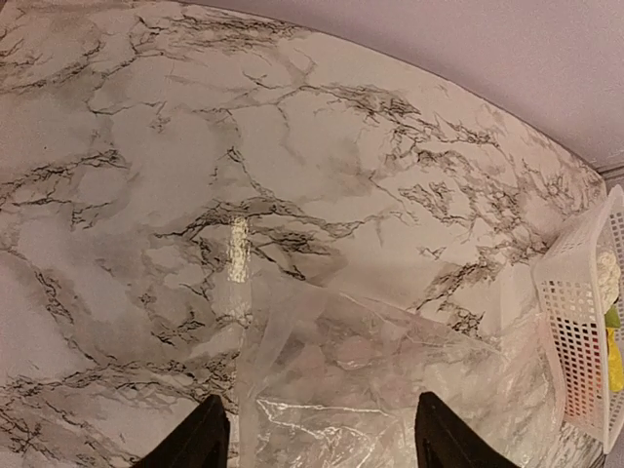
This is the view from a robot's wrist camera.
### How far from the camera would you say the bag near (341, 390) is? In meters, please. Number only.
0.238

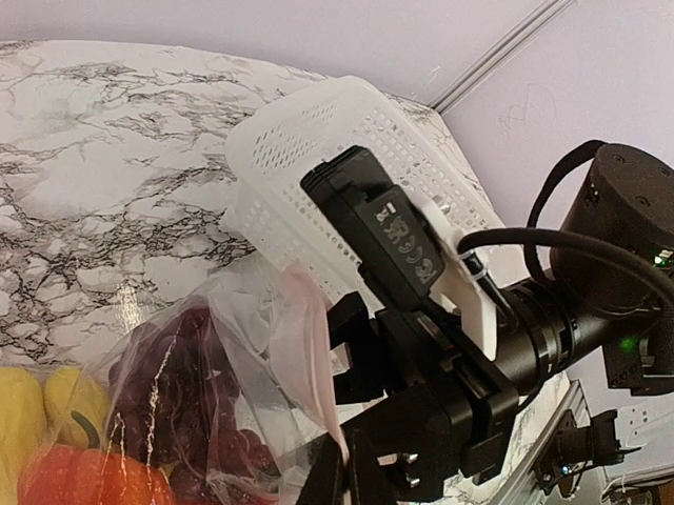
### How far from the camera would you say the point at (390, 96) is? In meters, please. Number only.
0.679

